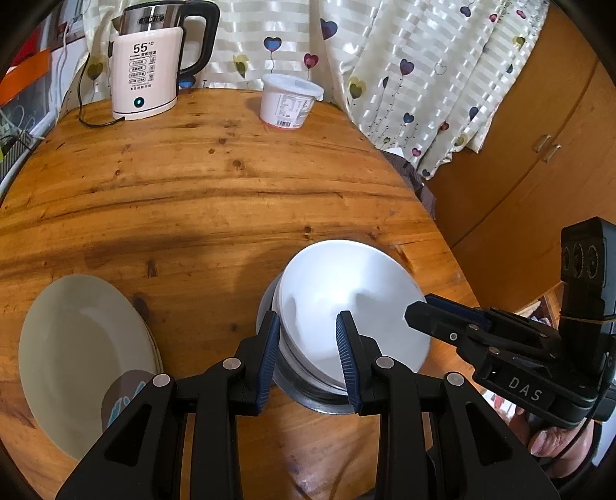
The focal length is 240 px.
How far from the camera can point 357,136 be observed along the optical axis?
0.490 metres

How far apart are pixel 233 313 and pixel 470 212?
1.017 meters

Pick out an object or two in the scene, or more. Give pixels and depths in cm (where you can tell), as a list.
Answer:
- cream electric kettle (148,73)
- white lidded plastic tub (289,100): 34.2 cm
- round steel basin (308,396): 13.1 cm
- round knotty wooden bench (200,200): 24.7 cm

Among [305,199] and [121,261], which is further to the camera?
[305,199]

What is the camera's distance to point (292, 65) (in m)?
0.496

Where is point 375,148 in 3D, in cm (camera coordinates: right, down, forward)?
(15.7, -25.0, 48.3)

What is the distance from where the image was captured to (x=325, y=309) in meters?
0.165

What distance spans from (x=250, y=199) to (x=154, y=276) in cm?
14.3

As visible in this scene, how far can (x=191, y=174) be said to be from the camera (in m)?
0.265

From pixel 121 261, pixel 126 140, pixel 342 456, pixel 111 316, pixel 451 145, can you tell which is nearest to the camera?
pixel 111 316

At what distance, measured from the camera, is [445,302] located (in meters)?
0.156

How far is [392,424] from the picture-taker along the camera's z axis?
51 mm

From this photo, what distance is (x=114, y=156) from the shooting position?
0.783 feet

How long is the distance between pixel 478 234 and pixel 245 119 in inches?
37.64

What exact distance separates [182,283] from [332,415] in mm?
175

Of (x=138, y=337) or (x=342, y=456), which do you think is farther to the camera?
(x=342, y=456)

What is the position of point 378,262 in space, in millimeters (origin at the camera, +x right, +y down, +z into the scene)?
(56, 3, 178)

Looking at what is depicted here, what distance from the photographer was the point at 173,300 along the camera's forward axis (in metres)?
0.181
